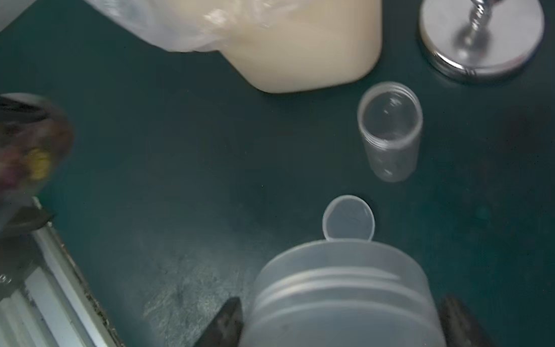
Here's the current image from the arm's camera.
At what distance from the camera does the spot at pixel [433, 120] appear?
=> 36.8cm.
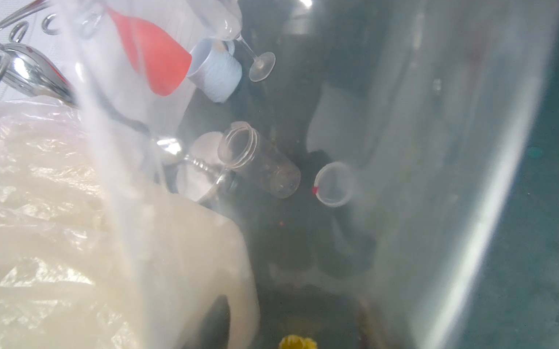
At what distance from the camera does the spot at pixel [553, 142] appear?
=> 21.4cm.
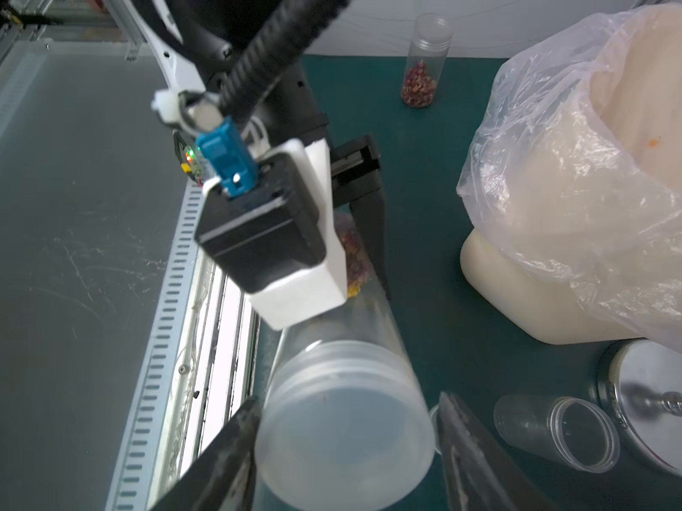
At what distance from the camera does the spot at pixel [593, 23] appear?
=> 21.8cm.
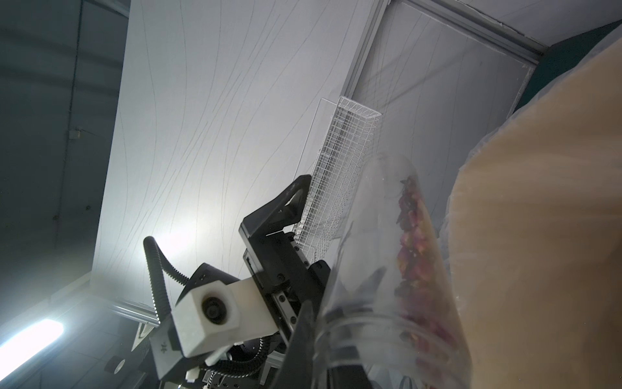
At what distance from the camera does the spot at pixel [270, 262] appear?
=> 18.4cm.
